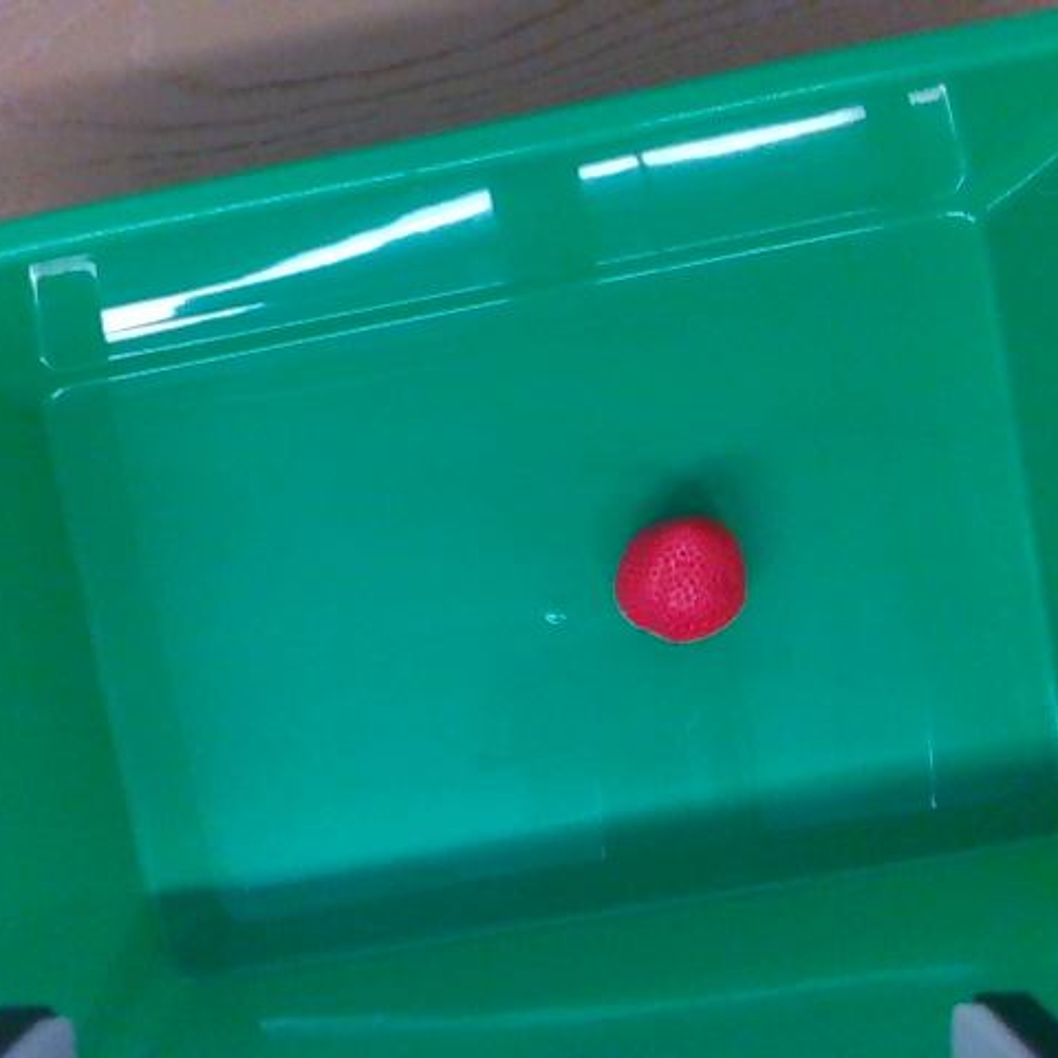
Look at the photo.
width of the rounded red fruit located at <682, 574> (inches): 2
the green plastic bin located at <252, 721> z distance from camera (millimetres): 570
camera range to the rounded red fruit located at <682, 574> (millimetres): 509
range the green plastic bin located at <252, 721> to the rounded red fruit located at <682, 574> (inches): 8
